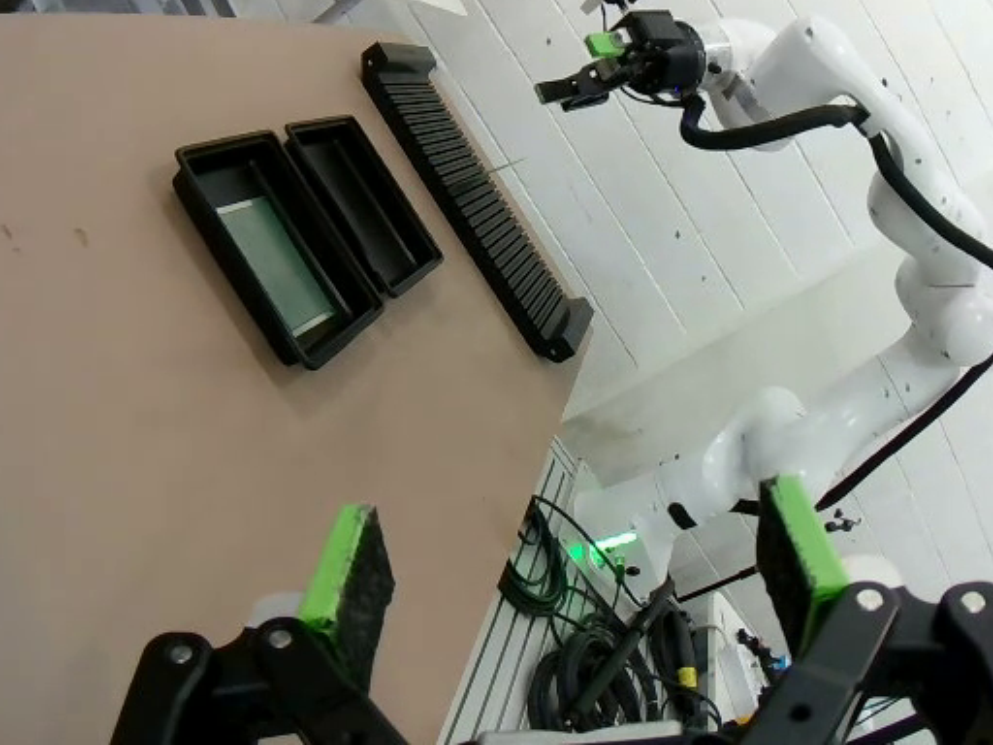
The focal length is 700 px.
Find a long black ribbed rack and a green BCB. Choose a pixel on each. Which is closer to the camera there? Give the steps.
Long black ribbed rack: pixel (472, 194), depth ≈ 91.2 cm
Green BCB: pixel (282, 257), depth ≈ 53.0 cm
Comparison: 53.0 < 91.2
Closer: green BCB
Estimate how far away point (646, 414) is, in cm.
211.0
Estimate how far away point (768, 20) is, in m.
1.83
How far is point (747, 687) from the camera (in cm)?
104.3
